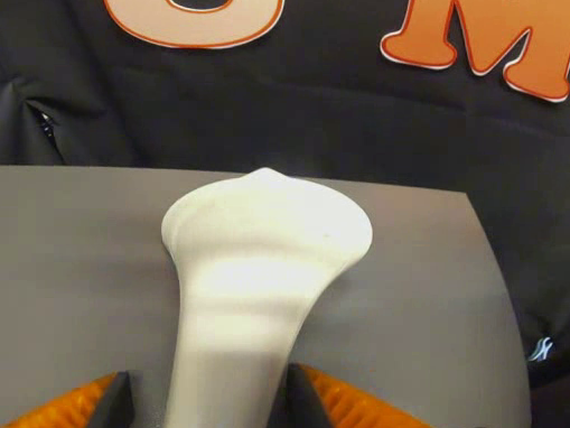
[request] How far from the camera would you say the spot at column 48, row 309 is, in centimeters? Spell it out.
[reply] seventeen centimetres
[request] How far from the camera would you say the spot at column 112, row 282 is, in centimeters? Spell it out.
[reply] nineteen centimetres
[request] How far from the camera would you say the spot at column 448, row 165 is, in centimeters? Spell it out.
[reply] sixty-nine centimetres
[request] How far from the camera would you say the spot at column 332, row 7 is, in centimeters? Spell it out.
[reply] forty-seven centimetres
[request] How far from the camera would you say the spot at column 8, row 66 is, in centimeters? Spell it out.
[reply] fifty-one centimetres
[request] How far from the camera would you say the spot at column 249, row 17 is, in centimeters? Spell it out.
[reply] forty-eight centimetres
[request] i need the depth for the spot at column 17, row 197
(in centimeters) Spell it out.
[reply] twenty-four centimetres
